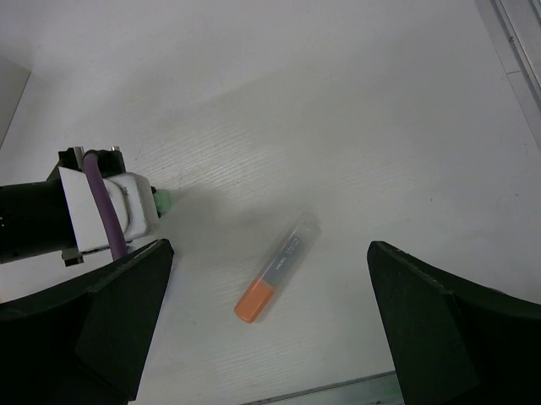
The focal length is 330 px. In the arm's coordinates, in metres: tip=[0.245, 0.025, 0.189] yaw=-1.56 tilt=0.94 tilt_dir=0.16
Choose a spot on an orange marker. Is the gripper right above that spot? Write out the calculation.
Orange marker: pixel (275, 270)
Going straight down, the gripper lands at: (310, 235)
Gap right in the image ~ -0.035 m
Gap up in the image ~ -0.036 m
Image right, in the arm's axes = (cos(yaw), sin(yaw)) = (cos(-1.56), sin(-1.56)) = (0.011, -1.000)
Image up, in the arm's axes = (-sin(yaw), cos(yaw)) = (1.000, 0.011)
Move = gap right * image right + gap up * image up = -0.035 * (0.011, -1.000) + (-0.036) * (1.000, 0.011) = (-0.036, 0.035) m
Target = tip + move = (0.245, 0.025) + (-0.036, 0.035) = (0.209, 0.060) m
Distance to move = sqrt((-0.036)**2 + 0.035**2) = 0.050 m
Lined up (within 0.02 m)? 0.050 >= 0.02, so no
